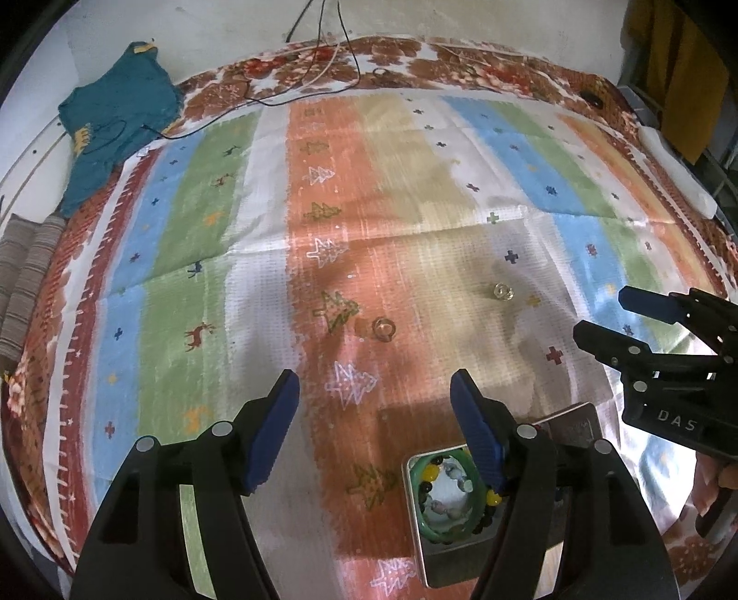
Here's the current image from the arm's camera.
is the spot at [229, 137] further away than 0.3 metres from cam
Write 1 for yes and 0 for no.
1

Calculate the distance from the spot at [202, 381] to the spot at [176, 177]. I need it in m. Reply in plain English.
The real-world distance between the spot at [202, 381] and the spot at [176, 177] is approximately 0.364 metres.

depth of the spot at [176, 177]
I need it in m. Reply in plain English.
The spot at [176, 177] lies at roughly 0.356 metres from the camera.

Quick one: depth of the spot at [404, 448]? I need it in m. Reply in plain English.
Along the camera's viewing axis, the spot at [404, 448] is 0.198 metres out.

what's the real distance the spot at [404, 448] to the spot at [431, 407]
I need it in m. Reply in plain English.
Measured point to point, the spot at [404, 448] and the spot at [431, 407] are 0.039 metres apart.

